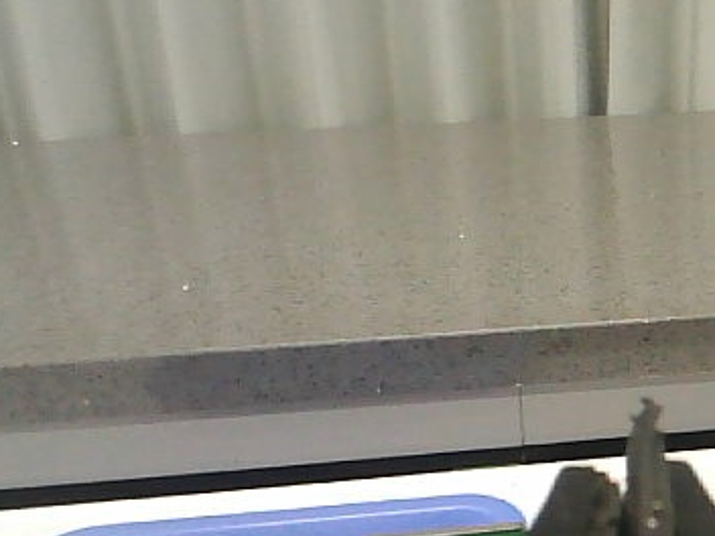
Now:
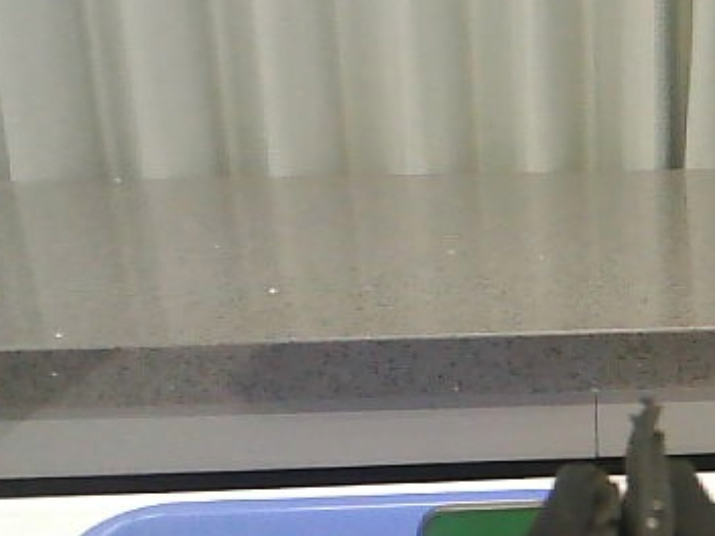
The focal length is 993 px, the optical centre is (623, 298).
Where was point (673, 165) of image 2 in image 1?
[595, 111]
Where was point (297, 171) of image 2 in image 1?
[207, 126]
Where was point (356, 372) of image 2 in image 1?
[276, 378]
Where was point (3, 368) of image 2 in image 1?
out of view
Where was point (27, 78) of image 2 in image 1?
out of view
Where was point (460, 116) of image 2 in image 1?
[373, 65]
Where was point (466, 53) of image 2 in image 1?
[376, 0]
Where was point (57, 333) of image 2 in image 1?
out of view
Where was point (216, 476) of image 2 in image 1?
[140, 483]
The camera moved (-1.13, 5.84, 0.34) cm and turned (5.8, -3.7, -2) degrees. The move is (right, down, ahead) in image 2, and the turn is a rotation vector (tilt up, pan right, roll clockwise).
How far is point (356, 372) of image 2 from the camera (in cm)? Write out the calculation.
In image 1: (276, 378)
Lens distortion: small
With the camera's turn undone = (276, 378) rotated by (-5.8, 3.7, 2) degrees = (338, 467)
Shift in y = 467 - 372 = 95 px
Pixels from centre = 467 - 298 = 169 px
Depth = (focal length * move down - pixels from centre * move ahead) / shift = (993 * 5.84 - 169 * 0.34) / 95 = (5799.12 - 57.46) / 95 = 5741.66 / 95 = 60.4 cm
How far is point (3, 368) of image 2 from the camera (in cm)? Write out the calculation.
In image 1: out of view, so can't triangulate
Depth ~ 60.2 cm
